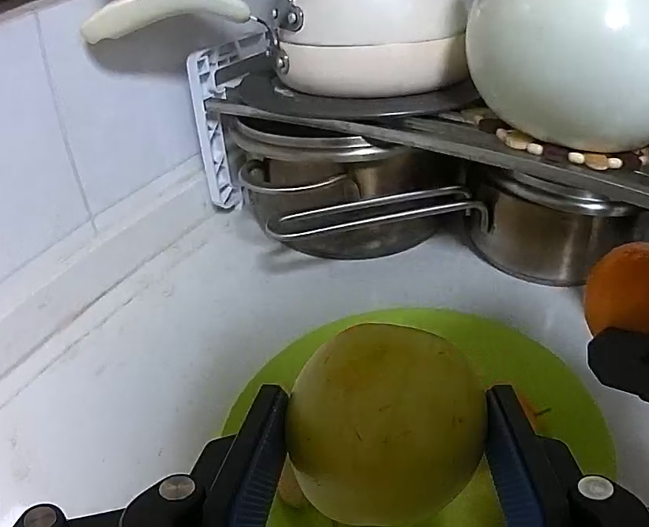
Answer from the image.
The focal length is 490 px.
Question: Depth to the point at column 128, row 68, please.
Answer: Close to 372 mm.

Question: Depth to the point at column 281, row 298, please.
Answer: Close to 388 mm.

Question: Depth to the point at column 628, row 458, please.
Answer: Close to 235 mm.

Question: Depth to the point at column 560, row 521, please.
Answer: Close to 63 mm.

